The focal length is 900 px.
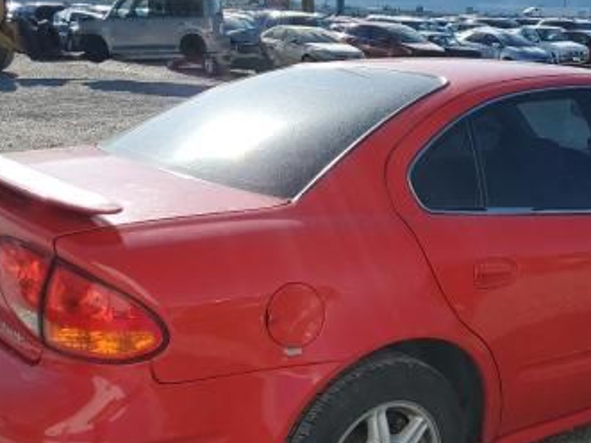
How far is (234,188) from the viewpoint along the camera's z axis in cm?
267

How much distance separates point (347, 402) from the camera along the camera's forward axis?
8.07 feet

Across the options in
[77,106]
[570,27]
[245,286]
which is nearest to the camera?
[245,286]

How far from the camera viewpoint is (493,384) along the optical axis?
2784 mm

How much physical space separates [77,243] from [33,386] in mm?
376

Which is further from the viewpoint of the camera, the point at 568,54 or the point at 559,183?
the point at 568,54

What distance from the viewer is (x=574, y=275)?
114 inches

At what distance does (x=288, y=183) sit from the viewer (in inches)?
104

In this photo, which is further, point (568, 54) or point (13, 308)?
point (568, 54)

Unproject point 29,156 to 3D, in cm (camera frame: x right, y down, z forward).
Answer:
(-94, -23, 338)

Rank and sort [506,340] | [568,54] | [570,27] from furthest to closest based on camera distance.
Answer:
[570,27]
[568,54]
[506,340]

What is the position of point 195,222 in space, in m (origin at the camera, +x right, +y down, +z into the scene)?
(-0.26, 0.00, 2.41)

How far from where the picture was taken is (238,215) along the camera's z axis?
2.45 m

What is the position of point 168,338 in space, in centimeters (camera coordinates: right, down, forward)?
(-31, 29, 227)

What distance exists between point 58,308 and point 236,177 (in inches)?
27.5

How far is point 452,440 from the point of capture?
2731 mm

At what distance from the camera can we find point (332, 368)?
242 cm

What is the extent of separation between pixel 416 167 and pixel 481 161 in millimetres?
275

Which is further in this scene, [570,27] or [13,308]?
[570,27]

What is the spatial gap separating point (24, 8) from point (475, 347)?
31.3m

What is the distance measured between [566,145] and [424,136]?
66 cm

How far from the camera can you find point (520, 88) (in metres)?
3.04

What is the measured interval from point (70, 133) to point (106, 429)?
35.2ft
